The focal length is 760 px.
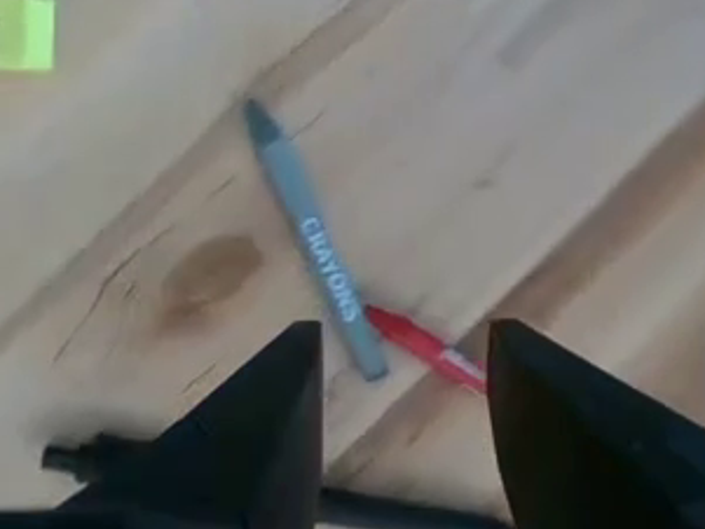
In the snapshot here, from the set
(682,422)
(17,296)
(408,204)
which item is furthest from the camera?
(408,204)

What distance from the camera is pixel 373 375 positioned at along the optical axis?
231 millimetres

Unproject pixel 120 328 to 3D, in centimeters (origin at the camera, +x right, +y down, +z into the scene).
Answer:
(-6.5, 1.8, 21.4)

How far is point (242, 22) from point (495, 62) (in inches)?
3.11

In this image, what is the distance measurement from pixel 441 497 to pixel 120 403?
0.101 meters

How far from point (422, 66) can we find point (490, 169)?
0.038m

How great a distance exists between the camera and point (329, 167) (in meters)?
0.225

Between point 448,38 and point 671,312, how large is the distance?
0.116 meters

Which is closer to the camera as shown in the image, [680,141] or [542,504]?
[542,504]

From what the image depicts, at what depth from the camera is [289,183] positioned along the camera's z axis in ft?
0.730

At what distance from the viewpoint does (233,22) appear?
0.216 m

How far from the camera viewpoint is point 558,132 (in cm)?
24.1

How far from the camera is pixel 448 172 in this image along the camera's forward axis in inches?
9.19

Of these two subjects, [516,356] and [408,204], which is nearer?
[516,356]

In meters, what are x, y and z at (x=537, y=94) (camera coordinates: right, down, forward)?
(0.059, -0.054, 0.239)

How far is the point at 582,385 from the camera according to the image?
0.279 feet

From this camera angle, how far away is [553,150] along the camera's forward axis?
241 millimetres

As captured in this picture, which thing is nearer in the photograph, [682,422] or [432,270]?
[682,422]

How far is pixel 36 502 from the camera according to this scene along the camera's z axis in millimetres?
212

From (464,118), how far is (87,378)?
0.442ft

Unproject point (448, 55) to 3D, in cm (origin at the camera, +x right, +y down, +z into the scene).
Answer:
(3.0, -6.5, 23.2)

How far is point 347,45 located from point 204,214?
0.216 feet

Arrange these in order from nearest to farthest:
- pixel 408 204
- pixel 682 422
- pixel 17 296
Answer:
pixel 682 422
pixel 17 296
pixel 408 204
